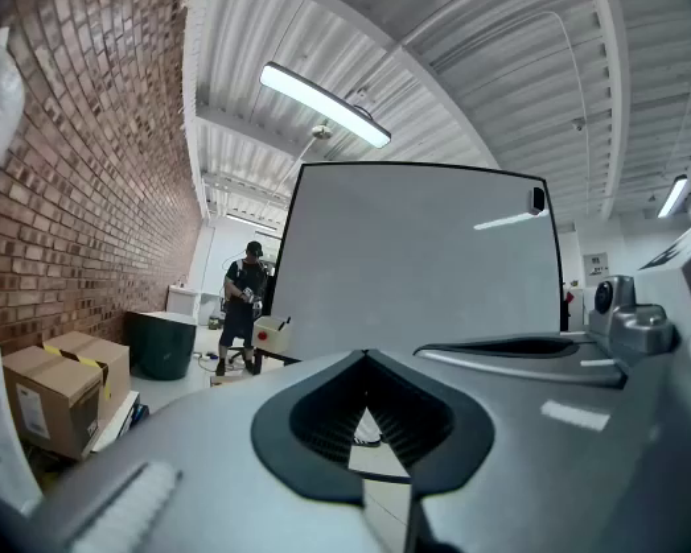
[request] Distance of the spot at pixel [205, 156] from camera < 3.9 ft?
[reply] no
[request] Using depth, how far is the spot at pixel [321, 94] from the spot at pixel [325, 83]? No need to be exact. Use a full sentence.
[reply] Taking depth into account, the spot at pixel [321, 94] and the spot at pixel [325, 83] are 2 ft apart.
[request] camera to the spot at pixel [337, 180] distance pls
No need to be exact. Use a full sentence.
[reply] Relative to the camera, the spot at pixel [337, 180] sits at a depth of 3 ft.
